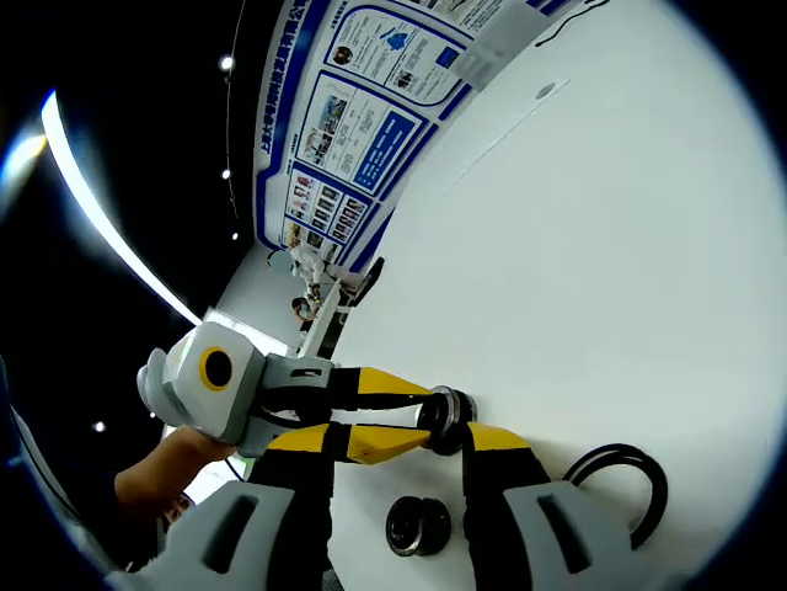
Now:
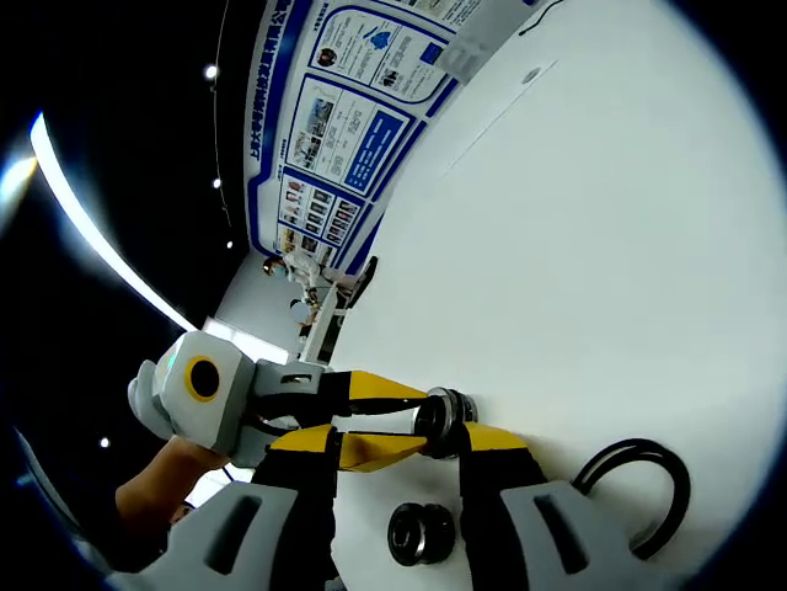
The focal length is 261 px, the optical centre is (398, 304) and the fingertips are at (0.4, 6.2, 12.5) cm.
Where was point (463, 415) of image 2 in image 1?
[465, 413]
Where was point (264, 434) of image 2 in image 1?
[272, 424]
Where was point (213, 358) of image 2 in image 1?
[227, 350]
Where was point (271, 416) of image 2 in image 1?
[277, 409]
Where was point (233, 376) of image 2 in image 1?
[244, 367]
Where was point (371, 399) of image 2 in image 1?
[379, 394]
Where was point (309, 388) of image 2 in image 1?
[319, 382]
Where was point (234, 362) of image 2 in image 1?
[246, 354]
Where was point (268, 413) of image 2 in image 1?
[276, 405]
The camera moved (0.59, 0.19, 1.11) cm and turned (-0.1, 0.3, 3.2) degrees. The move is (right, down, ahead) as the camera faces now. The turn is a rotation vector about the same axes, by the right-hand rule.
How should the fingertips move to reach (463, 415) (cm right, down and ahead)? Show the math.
Match in image 1: (465, 413)
Lens distortion: small
Corrected for the turn = (465, 413) rotated by (0.1, -0.3, -3.2) degrees = (469, 408)
Disparity in y = 408 - 415 = -7 px, too small to triangulate
Depth ~ 12.5 cm
Right of the camera ~ 3.4 cm
Down from the camera ~ 5.8 cm
From the fingertips = (right, down, depth) - fingertips = (3.4, 5.8, 12.5) - (0.4, 6.2, 12.5) = (3.0, -0.4, 0.0) cm
Is that point where the fingertips would close? maybe
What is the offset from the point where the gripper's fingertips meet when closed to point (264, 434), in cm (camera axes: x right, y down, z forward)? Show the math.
Match in image 1: (272, 424)
Lens distortion: too large to triangulate
Depth ~ 14.0 cm
Right of the camera ~ -8.8 cm
Down from the camera ~ 8.5 cm
From the fingertips = (right, down, depth) - fingertips = (-8.8, 8.5, 14.0) - (0.4, 6.2, 12.5) = (-9.2, 2.3, 1.5) cm
Is that point where the fingertips would close? no
